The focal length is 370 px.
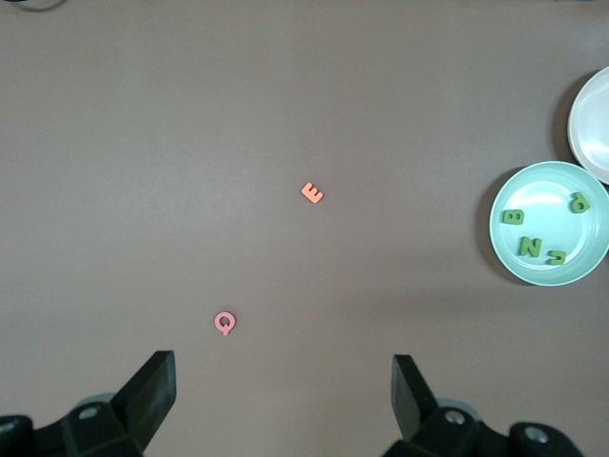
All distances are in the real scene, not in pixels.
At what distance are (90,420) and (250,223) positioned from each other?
514 mm

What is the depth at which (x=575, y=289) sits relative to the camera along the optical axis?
61.0 cm

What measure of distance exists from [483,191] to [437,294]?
18.6cm

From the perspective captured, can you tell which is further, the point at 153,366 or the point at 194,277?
the point at 194,277

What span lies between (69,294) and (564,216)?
0.83m

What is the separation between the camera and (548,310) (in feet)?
2.00

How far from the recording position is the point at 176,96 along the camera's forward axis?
0.60 meters

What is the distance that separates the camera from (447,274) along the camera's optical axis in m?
0.61

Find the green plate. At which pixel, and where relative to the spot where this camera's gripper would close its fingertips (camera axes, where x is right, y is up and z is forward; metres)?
[546, 214], offset (0.403, 0.092, 0.436)

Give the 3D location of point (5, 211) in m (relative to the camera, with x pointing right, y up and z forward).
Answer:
(-0.505, 0.035, 0.611)

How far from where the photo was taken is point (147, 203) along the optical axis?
60.9 centimetres

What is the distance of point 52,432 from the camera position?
0.337ft

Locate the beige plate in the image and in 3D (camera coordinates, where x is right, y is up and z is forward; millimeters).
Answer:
(595, 125), at (465, 174, 591)

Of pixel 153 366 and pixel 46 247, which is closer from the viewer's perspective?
pixel 153 366

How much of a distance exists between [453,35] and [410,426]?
2.109 feet

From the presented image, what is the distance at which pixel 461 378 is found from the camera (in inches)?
24.24

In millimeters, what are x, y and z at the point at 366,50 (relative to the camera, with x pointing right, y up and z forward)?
(97, 295, 597)

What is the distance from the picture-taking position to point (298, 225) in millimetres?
609
